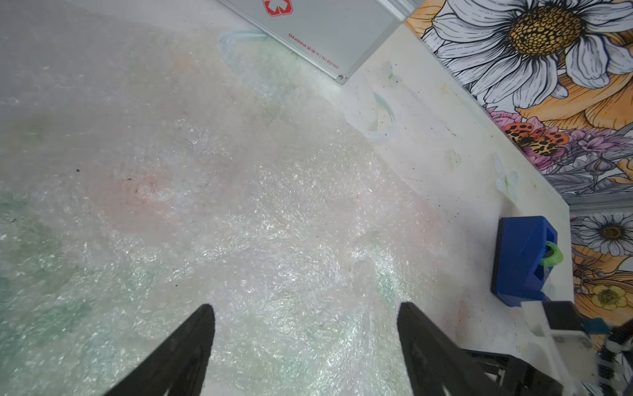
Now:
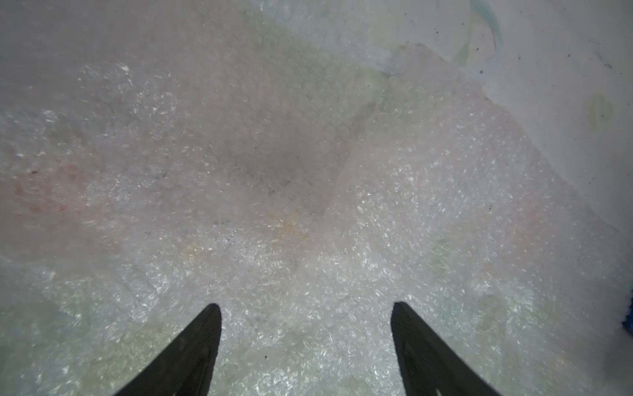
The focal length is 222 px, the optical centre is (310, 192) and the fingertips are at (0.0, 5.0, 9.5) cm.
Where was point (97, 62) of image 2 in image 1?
[176, 118]
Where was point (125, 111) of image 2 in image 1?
[187, 146]
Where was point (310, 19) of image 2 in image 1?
[291, 103]
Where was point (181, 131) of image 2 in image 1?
[218, 159]
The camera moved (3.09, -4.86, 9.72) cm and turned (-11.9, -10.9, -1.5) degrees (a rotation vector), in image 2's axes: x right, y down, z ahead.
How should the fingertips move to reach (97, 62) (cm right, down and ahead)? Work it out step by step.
Same point in image 1: (176, 118)
Lens distortion: small
With the camera's turn undone = (176, 118) rotated by (11.9, 10.9, 1.5) degrees = (221, 69)
Disparity in x = 221 − 97 = 124 px
Pixels from centre = 221 − 310 = -89 px
Depth = (focal length × move right − pixels from centre × move ahead) ÷ disparity = (222 × 3.09 − (-89) × 9.72) ÷ 124 = (685.98 − (-865.08)) ÷ 124 = 1551.06 ÷ 124 = 12.5 cm
Right of the camera ≈ -12.0 cm
Down from the camera ≈ -6.9 cm
From the fingertips = (right, down, depth) − fingertips = (-12.0, -6.9, 12.5) − (0.0, 5.0, 9.5) = (-12.0, -11.9, 3.0) cm
If I closed now, would that point be between the fingertips? no
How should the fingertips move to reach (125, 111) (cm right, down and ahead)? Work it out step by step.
Same point in image 1: (187, 146)
Lens distortion: small
With the camera's turn undone = (187, 146) rotated by (11.9, 10.9, 1.5) degrees = (233, 98)
Disparity in x = 233 − 125 = 108 px
Pixels from centre = 233 − 310 = -77 px
Depth = (focal length × move right − pixels from centre × move ahead) ÷ disparity = (222 × 3.09 − (-77) × 9.72) ÷ 108 = (685.98 − (-748.44)) ÷ 108 = 1434.42 ÷ 108 = 13.3 cm
Right of the camera ≈ -11.1 cm
Down from the camera ≈ -4.5 cm
From the fingertips = (right, down, depth) − fingertips = (-11.1, -4.5, 13.3) − (0.0, 5.0, 9.5) = (-11.1, -9.5, 3.8) cm
If I closed now, would that point be between the fingertips? no
